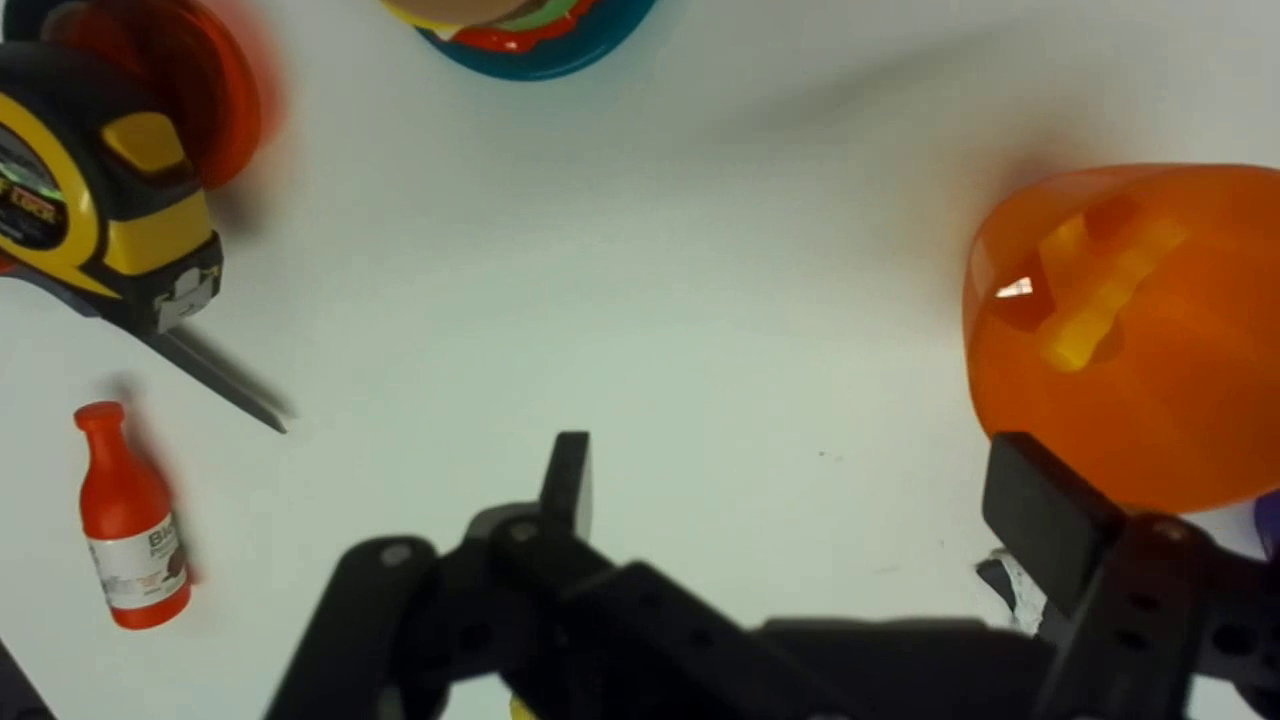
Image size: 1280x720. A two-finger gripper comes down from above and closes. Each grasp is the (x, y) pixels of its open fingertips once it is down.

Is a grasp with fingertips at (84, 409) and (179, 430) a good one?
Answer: No

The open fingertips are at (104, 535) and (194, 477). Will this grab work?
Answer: Yes

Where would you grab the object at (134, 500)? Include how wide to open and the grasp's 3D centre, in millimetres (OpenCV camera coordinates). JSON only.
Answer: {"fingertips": [[84, 447], [217, 567]], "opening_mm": 78, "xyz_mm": [-223, 67, 334]}

